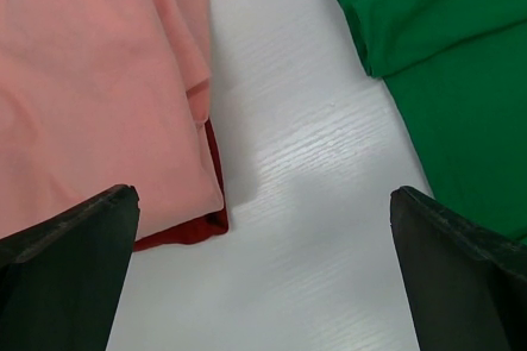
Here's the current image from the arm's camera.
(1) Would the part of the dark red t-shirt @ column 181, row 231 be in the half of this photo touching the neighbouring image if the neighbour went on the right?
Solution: no
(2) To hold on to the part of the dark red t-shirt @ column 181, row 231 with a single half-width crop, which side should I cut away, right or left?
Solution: right
